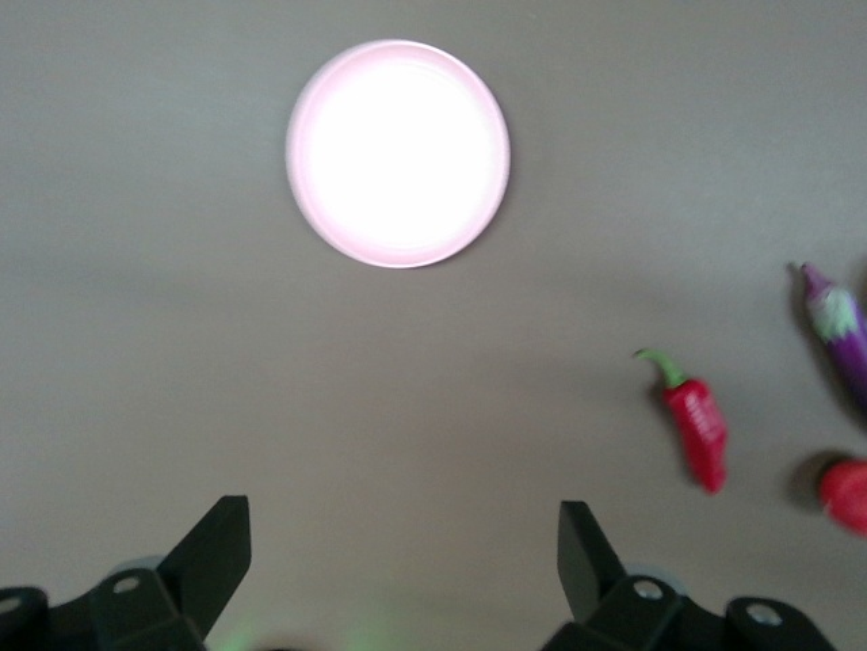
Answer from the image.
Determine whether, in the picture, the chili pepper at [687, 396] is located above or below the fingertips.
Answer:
above
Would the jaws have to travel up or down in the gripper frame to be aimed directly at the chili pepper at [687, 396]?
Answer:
down
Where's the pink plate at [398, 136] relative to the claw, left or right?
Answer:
left
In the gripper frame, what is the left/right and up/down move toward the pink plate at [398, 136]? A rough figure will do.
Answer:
3cm left / 21cm up
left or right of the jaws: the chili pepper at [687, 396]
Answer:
right
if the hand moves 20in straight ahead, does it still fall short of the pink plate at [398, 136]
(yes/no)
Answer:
no
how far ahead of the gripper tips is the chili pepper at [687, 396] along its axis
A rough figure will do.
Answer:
35cm
